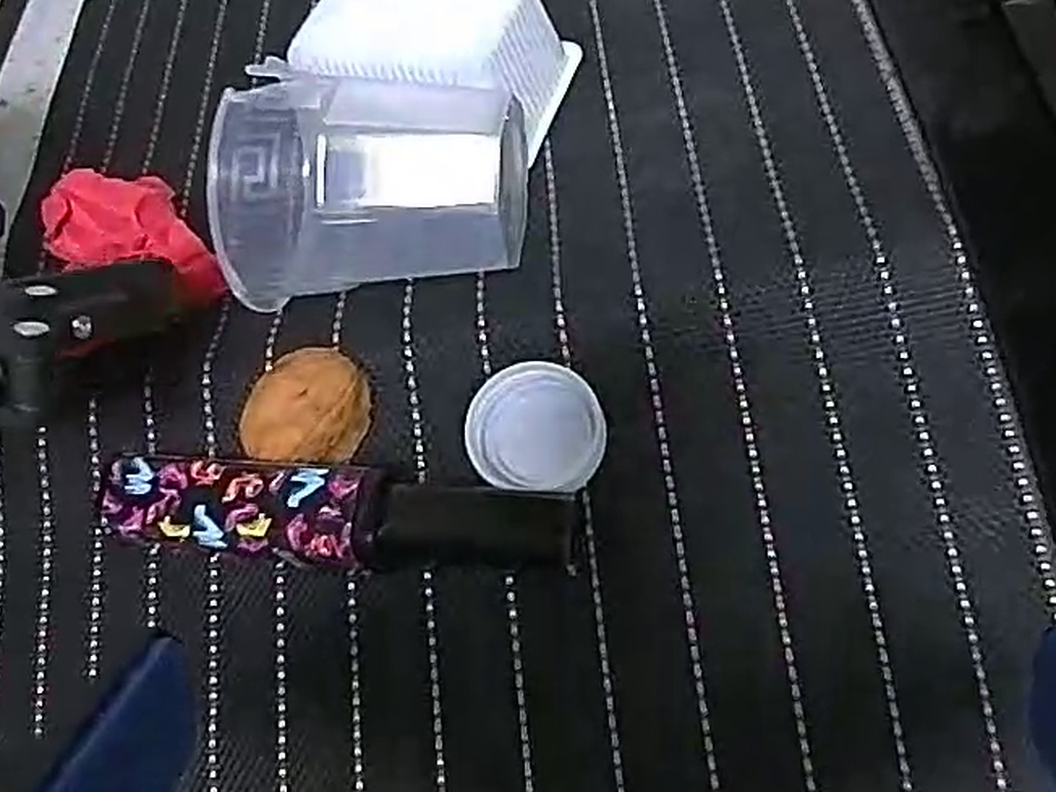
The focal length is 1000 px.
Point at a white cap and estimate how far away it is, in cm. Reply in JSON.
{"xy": [538, 428], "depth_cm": 22.9}
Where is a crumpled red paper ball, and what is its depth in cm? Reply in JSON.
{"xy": [122, 230], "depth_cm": 25.8}
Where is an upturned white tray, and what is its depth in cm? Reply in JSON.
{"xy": [438, 44], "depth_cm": 26.0}
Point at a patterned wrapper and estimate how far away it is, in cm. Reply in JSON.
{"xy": [235, 509], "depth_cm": 22.3}
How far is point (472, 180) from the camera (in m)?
0.227
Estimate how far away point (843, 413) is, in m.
0.229
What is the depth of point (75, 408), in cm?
27.3
